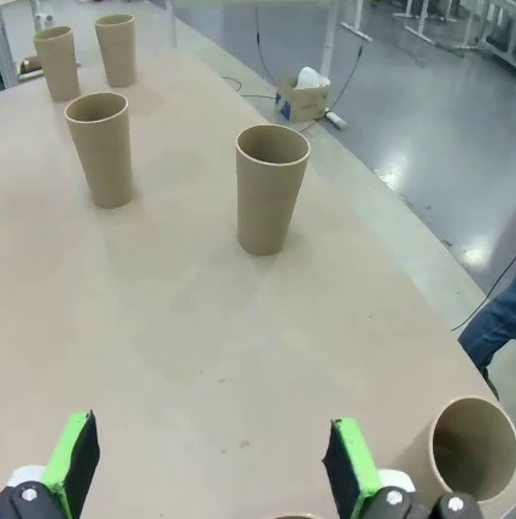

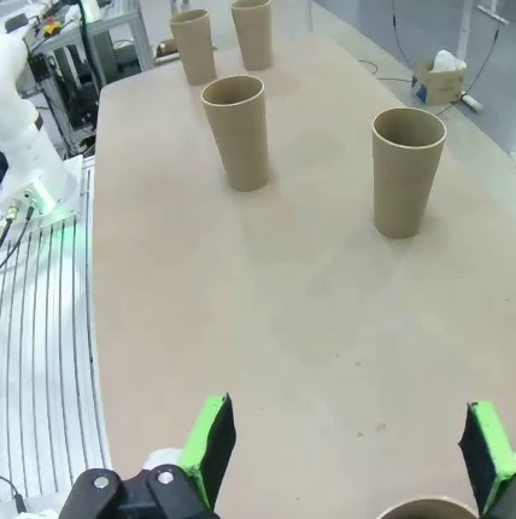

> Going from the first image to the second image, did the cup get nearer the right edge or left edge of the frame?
right edge
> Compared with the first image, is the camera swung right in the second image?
no
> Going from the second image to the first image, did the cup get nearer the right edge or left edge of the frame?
left edge
